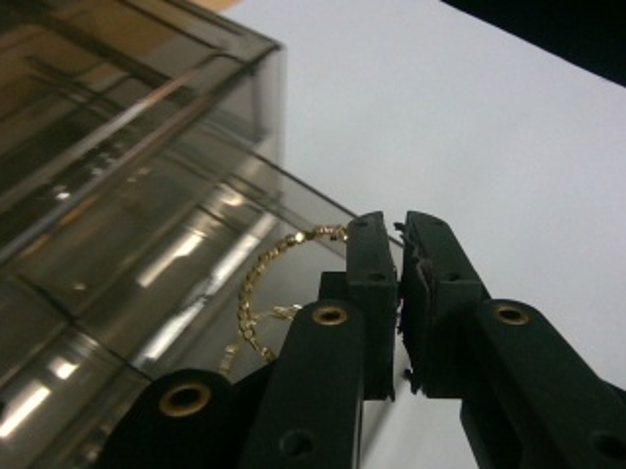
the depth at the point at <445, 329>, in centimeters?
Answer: The depth is 7.7 centimeters.
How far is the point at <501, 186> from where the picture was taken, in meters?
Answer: Its depth is about 0.237 meters.
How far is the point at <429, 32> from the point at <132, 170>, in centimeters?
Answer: I'd say 28.8 centimeters.
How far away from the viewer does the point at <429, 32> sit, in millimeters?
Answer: Roughly 314 millimeters from the viewpoint.
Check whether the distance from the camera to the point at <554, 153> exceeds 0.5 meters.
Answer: No.
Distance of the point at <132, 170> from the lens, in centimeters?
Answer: The camera is 9.7 centimeters from the point at <132, 170>.
